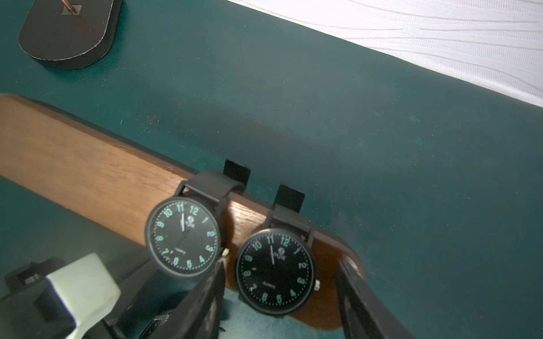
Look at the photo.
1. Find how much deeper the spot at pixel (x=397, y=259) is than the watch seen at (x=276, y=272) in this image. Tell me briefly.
Looks like 0.167 m.
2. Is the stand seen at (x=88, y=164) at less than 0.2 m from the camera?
Yes
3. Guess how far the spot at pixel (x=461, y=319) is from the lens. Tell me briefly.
Depth: 0.241 m.
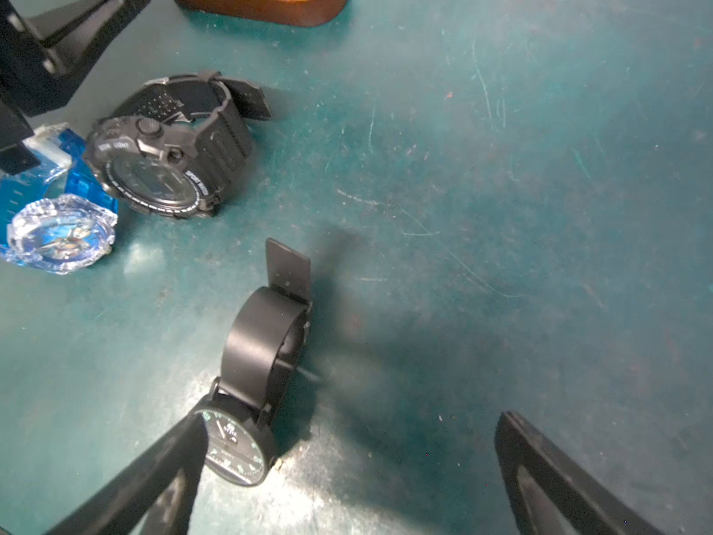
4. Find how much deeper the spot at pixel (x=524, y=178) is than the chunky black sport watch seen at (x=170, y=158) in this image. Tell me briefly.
Looks like 0.027 m.
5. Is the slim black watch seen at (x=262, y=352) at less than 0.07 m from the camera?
No
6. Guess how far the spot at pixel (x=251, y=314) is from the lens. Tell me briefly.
Depth: 0.116 m.
